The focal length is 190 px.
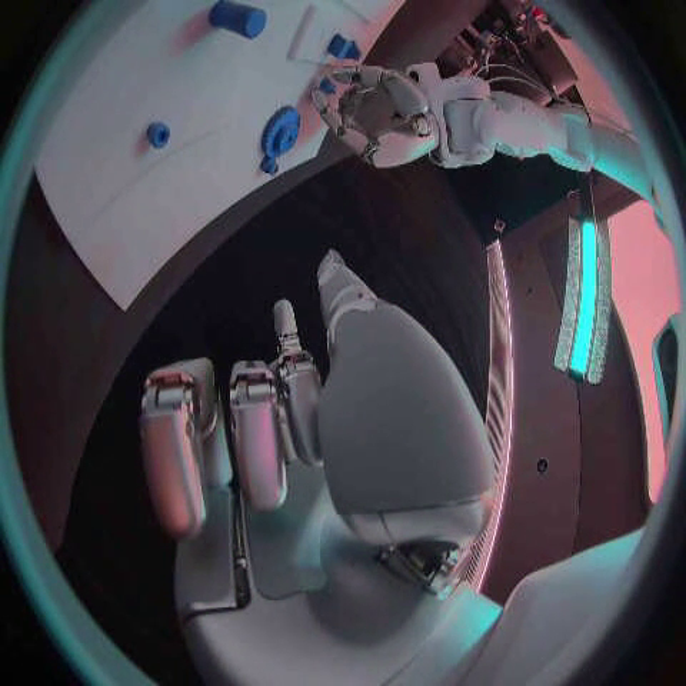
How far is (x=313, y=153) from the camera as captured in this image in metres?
0.309

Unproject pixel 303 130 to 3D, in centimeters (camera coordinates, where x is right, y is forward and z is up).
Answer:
(-5.3, 22.8, 26.6)

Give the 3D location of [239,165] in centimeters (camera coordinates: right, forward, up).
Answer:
(-12.0, 17.8, 17.4)

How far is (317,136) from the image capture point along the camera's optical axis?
27.0 centimetres

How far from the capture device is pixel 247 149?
0.170 m

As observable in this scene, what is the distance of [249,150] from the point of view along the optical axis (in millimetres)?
174

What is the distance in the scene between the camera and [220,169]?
0.157 m

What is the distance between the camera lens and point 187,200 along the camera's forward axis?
14.4 cm

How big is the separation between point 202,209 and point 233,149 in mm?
67

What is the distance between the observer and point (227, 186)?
18.7 centimetres

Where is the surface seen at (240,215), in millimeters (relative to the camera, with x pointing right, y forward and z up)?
(-159, 266, 167)

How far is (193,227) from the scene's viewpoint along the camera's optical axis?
17.9 centimetres

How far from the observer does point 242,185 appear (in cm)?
21.0
